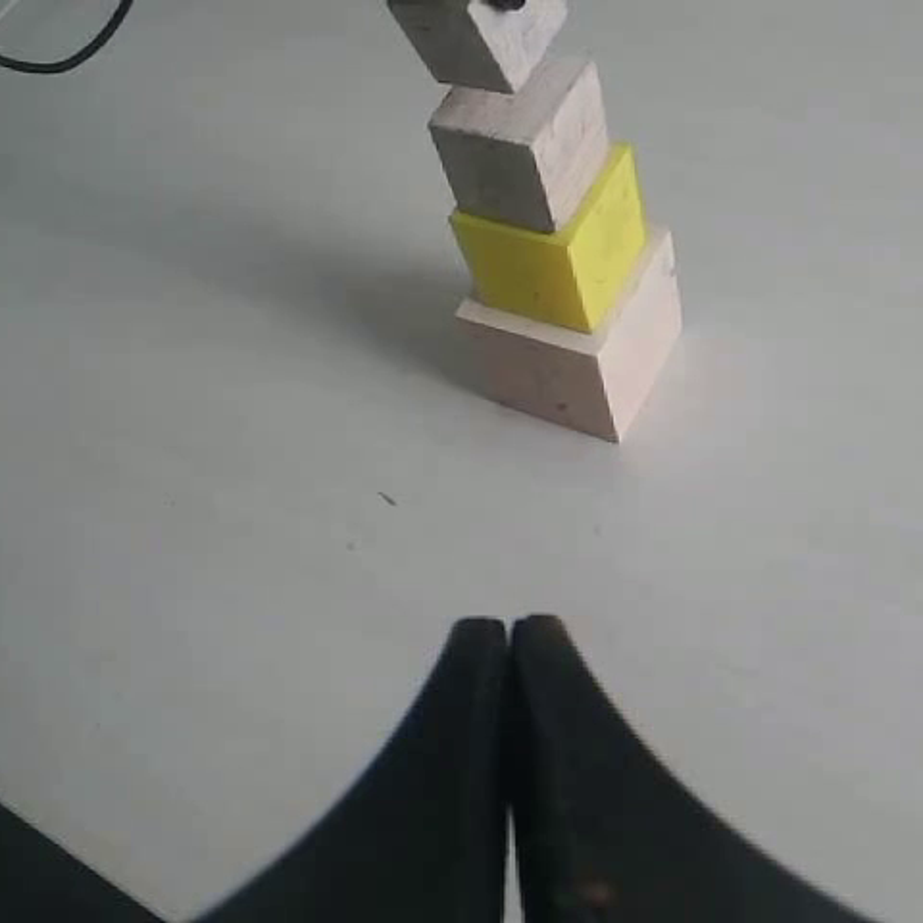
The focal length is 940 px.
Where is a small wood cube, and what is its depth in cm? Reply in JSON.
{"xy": [587, 383], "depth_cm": 45.5}
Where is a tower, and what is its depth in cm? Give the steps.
Position in the image: (570, 312)
Edge pixels: (454, 231), (638, 191)
Span in pixels = √((638 - 454)² + (231 - 191)²) = 188 px
True span ≈ 8.4 cm
Depth = focal length × true span / span in pixels = 940 × 8.4 / 188 = 42.0 cm
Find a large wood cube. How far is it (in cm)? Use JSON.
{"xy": [481, 47], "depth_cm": 32.0}
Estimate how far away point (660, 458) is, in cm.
48.3
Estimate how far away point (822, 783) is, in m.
0.39
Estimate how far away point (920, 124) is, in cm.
56.0
